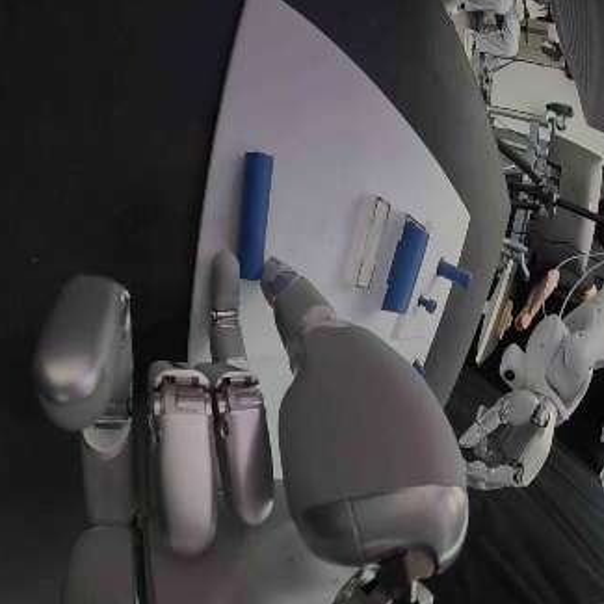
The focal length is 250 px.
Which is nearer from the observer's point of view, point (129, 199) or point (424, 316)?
point (129, 199)

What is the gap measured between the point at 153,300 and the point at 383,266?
16.5 centimetres

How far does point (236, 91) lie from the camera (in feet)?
0.336

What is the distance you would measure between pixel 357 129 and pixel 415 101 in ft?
0.301

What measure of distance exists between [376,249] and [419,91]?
0.137m

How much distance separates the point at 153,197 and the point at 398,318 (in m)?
0.251

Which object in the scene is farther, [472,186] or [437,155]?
[472,186]

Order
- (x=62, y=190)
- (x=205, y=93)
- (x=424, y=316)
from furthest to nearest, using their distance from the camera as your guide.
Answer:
1. (x=424, y=316)
2. (x=205, y=93)
3. (x=62, y=190)

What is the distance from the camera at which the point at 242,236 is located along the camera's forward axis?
12.0 centimetres

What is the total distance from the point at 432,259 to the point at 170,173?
0.885 ft

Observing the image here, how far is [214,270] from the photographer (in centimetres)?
11.7

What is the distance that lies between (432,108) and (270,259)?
8.74 inches

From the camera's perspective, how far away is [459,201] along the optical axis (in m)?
0.303

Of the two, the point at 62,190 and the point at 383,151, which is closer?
the point at 62,190

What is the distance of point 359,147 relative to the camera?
0.162 meters

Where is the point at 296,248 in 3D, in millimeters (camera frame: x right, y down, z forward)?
(-3, -27, 152)

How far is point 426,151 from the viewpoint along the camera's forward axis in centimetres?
21.8

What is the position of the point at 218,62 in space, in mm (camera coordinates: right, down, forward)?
(-36, -93, 95)

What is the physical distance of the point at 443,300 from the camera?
352mm

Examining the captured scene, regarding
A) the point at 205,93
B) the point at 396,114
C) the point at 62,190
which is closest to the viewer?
the point at 62,190

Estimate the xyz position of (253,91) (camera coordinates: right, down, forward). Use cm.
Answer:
(-2.1, -8.4, 10.7)

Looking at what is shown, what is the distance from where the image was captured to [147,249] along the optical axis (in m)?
0.102

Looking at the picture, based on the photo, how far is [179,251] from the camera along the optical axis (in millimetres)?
111
